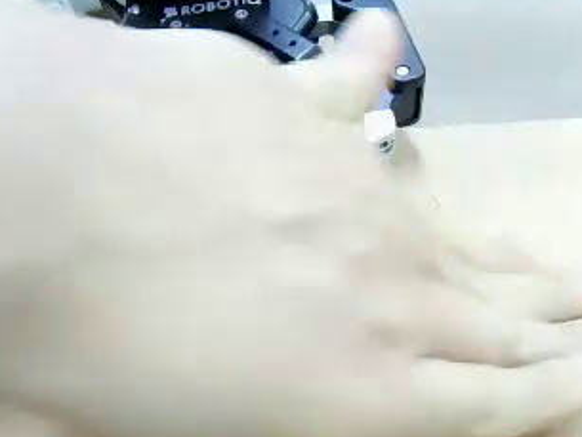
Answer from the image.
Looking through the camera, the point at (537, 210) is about 9.1in away.
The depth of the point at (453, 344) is 5.6in.
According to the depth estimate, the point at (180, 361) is 4.4in from the camera.
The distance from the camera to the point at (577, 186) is 9.5in.
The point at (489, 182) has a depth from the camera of 9.6in.
